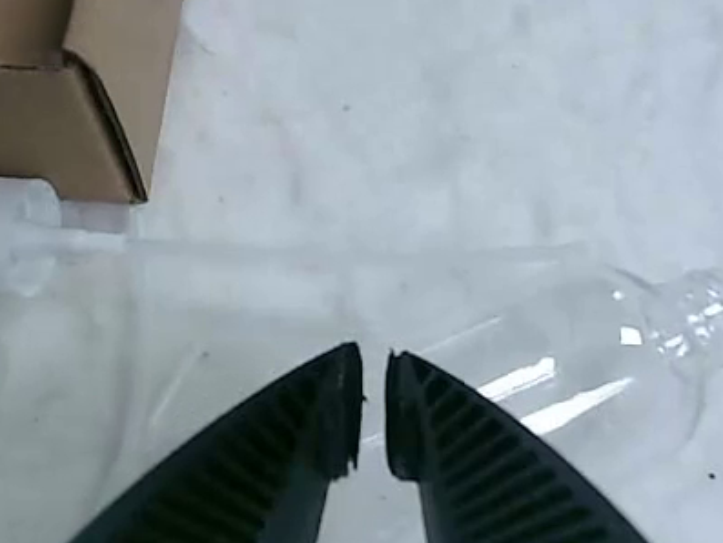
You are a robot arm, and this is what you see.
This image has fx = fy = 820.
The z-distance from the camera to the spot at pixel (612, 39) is 26cm.
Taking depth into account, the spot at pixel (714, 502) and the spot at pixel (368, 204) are 12cm apart.
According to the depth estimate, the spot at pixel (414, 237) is 23cm from the camera.
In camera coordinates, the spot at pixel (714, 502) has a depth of 21cm.
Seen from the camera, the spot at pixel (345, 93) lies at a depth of 25cm.
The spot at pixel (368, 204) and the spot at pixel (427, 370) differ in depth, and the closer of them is the spot at pixel (427, 370).
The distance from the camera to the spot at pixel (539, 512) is 10cm.
